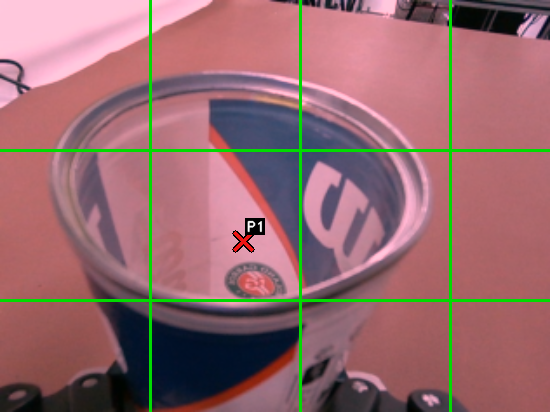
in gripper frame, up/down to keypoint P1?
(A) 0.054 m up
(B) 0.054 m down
A
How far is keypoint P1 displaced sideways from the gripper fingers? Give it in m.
0.005 m to the right
